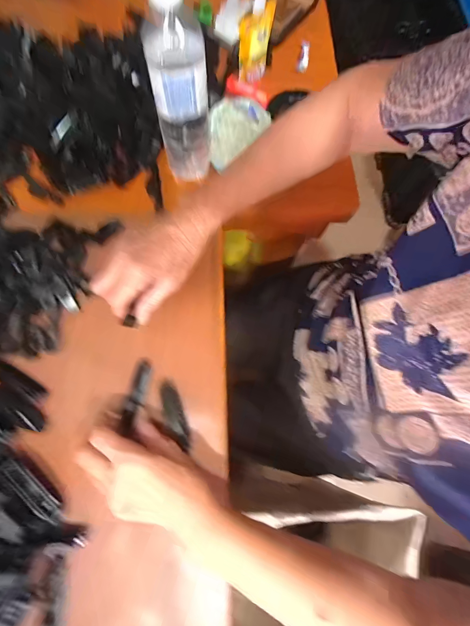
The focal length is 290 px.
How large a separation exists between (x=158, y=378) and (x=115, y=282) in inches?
5.11

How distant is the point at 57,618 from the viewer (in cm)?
28.3

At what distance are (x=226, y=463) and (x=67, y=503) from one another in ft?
0.572

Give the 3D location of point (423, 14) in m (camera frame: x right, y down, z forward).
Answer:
(0.820, -1.301, 1.264)

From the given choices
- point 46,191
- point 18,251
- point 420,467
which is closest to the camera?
point 420,467

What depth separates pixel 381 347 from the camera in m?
0.285

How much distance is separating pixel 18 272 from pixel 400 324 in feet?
1.427

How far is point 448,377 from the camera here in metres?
0.224

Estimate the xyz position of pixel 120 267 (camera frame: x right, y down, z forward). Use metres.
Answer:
(-0.115, -0.046, 0.287)

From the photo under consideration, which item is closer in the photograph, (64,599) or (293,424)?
(64,599)

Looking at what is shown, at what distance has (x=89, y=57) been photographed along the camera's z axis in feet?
1.337

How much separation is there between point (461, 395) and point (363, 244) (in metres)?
1.352

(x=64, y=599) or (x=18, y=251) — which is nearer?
(x=64, y=599)

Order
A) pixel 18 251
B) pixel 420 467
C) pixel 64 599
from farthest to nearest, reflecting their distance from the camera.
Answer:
pixel 18 251 > pixel 64 599 > pixel 420 467

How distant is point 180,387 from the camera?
1.166 feet

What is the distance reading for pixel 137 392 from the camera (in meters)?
0.339

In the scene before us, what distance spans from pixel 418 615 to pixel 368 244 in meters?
1.406

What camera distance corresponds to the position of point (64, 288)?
0.366 m

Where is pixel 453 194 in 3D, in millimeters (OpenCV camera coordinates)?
(158, -86, 214)

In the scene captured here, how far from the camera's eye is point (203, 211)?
29.7cm

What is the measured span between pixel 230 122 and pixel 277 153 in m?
0.111

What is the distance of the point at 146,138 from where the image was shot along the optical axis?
0.404 metres
